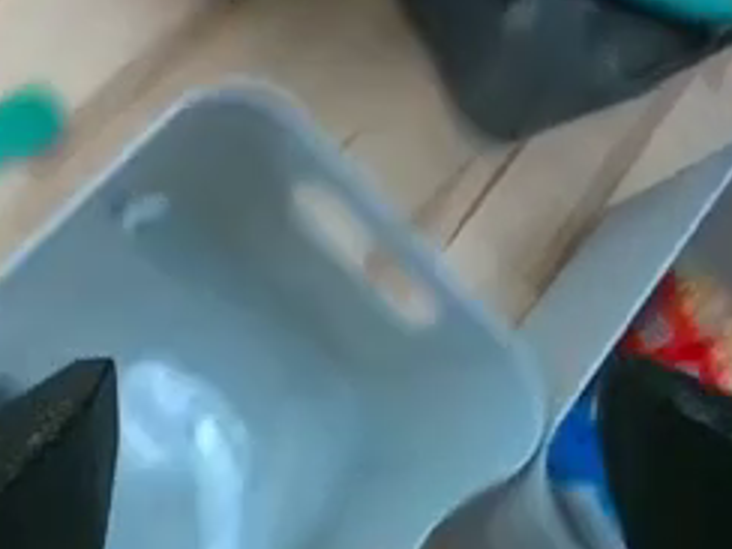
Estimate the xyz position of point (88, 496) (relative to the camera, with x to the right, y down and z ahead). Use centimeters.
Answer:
(-2.7, 2.1, 9.2)

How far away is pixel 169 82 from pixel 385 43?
0.09 metres

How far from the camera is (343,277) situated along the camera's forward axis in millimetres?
303

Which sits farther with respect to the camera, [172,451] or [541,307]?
[541,307]

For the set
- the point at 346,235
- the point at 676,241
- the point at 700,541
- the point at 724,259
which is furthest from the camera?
the point at 724,259

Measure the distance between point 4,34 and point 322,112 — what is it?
11.8 centimetres

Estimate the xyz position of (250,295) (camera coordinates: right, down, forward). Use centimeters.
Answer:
(-4.0, 0.7, 33.1)

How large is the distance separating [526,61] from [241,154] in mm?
128

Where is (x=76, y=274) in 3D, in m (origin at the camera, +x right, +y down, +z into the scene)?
(-0.092, 0.000, 0.303)

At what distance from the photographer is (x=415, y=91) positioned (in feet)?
1.27

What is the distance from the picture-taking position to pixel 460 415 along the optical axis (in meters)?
0.30

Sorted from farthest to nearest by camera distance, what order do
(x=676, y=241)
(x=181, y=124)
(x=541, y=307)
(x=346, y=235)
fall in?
(x=541, y=307) → (x=676, y=241) → (x=346, y=235) → (x=181, y=124)

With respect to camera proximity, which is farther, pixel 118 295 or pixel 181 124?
pixel 118 295

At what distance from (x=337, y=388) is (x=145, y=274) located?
77mm

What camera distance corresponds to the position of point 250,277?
0.33 metres

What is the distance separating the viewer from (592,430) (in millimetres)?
273

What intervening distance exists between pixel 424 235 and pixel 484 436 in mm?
103

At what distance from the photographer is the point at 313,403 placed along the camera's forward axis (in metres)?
0.34

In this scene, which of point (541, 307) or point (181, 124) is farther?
point (541, 307)

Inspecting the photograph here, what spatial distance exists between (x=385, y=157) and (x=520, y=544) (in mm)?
151

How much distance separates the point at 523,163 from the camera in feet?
1.33

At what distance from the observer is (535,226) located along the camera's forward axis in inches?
15.83

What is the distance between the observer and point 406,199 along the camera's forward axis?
37.4cm
